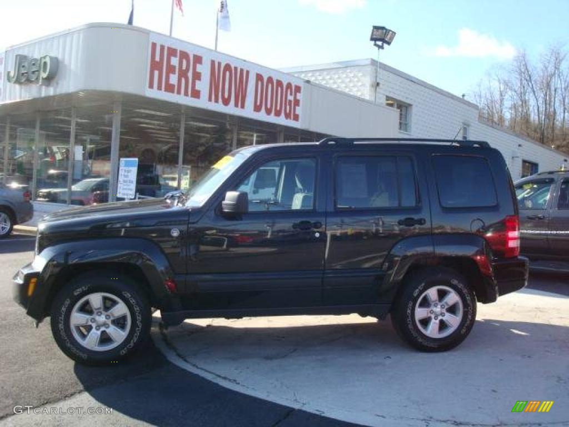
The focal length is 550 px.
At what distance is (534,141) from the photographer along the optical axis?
4009 centimetres

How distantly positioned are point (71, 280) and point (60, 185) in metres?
12.3

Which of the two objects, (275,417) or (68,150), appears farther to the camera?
(68,150)

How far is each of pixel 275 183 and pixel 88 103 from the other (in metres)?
11.2

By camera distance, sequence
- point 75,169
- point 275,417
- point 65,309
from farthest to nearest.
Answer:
point 75,169, point 65,309, point 275,417

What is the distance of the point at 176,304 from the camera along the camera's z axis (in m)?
4.72

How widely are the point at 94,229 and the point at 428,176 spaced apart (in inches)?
122

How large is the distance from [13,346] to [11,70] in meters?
12.4

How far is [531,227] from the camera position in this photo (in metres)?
9.18

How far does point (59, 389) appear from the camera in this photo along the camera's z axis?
13.5 ft

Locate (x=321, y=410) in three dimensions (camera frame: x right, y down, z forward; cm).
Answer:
(26, 140, 390)

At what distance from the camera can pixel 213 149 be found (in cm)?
1739

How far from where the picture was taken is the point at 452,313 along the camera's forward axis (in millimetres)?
5234

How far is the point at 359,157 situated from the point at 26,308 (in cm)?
320

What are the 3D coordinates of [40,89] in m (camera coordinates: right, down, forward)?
(-6.25, -3.18, 14.02)

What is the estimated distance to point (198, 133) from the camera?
16.8 m

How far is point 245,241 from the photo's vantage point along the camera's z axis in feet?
15.6

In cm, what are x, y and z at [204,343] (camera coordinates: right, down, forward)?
(-79, 128, 536)

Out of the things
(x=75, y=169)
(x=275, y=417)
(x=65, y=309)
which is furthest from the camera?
(x=75, y=169)

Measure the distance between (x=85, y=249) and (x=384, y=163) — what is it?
2.80 m

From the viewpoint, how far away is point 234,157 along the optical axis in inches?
207

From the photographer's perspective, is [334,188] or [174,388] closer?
[174,388]
